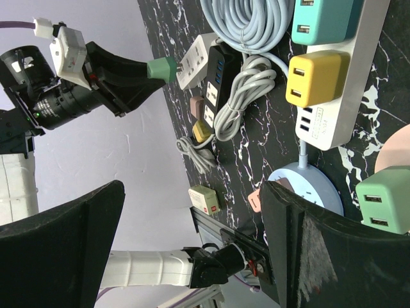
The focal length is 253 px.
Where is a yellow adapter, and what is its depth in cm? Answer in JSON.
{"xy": [315, 77], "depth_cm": 19.8}
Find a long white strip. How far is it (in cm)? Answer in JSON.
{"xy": [343, 110], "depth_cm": 23.5}
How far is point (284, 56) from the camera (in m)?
0.311
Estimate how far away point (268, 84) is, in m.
0.333
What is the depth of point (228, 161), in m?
0.528
